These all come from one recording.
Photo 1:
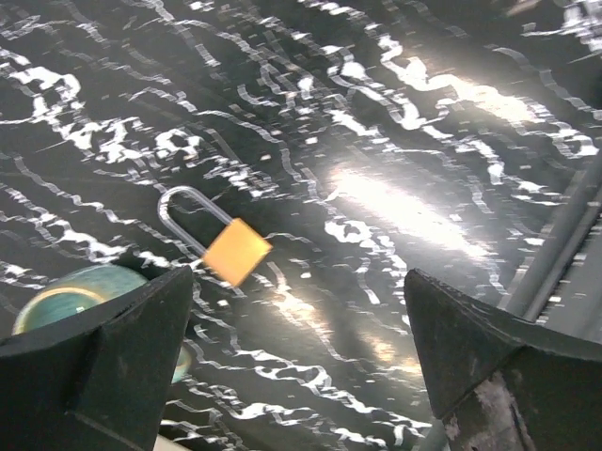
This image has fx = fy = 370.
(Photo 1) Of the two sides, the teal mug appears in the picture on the left.
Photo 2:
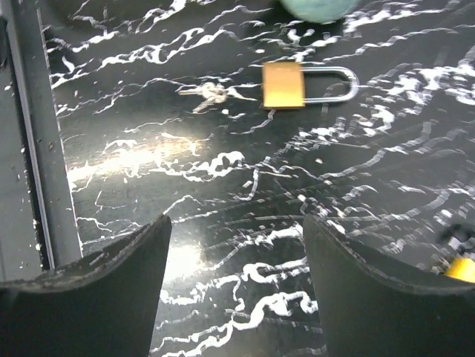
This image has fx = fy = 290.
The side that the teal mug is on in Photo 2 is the right.
